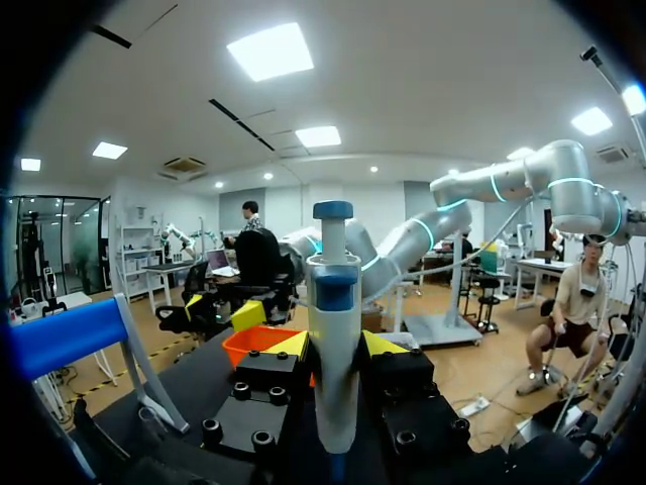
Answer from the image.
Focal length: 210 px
Prompt: Taking depth into account, what's the distance between the pipette at (333, 344) and point (253, 97) (metres)? Round it.
Response: 2.5 m

Prompt: depth from camera for the pipette at (333, 344)
Use metres. Round it.
Response: 0.1 m

Prompt: From the camera's point of view, which is nearer: point (387, 185) or point (487, 156)?
Response: Point (487, 156)

Prompt: Work out which of point (253, 97) and point (476, 149) is closer to the camera.
Response: Point (253, 97)

Prompt: When you look at this picture and think about how far things are from the camera, which would you say is nearer, point (292, 195) or point (168, 333)?
Response: Point (168, 333)

Prompt: Point (230, 146) — depth (metres)? Round it.
Response: 2.8 m

